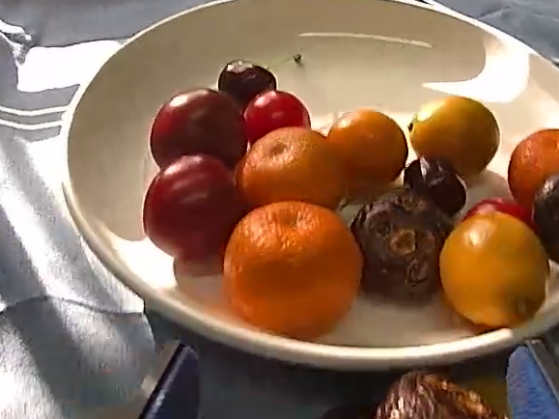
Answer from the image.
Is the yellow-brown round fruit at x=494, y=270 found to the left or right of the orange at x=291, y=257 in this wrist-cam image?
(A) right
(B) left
(A) right

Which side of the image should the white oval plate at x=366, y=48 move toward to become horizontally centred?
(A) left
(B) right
(A) left

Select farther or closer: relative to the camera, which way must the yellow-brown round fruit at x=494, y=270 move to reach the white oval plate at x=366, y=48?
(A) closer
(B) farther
(B) farther

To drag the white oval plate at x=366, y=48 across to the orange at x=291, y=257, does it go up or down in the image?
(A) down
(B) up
(A) down

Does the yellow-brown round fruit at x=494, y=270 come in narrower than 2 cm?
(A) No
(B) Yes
(A) No

